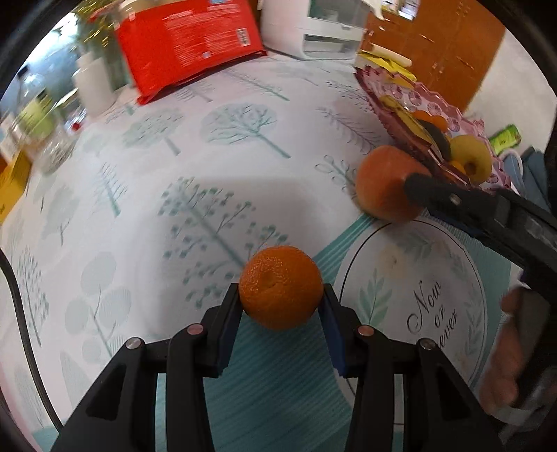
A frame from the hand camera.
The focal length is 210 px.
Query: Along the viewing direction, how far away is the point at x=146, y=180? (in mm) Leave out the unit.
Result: 172
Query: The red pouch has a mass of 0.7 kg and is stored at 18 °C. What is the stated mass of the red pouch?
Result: The stated mass of the red pouch is 0.7 kg.
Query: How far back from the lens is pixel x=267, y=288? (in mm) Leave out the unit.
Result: 96
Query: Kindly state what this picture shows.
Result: The picture shows a gripper grasping an orange fruit over a patterned tablecloth, with a bowl of fruit and other household items nearby.
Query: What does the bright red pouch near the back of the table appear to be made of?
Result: It appears to be made of plastic or a similar flexible film.
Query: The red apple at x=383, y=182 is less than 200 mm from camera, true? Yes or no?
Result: Yes.
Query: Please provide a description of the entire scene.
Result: A dark gripper holds an orange fruit above a table covered with a pale cloth patterned with trees and leaves. A reddish round fruit rests beside a bowl of fruit on the right, while a red pouch and several bottles stand toward the back. Part of a person's hand or arm appears to be visible at the right edge.
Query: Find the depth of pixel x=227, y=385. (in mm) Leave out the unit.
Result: 109
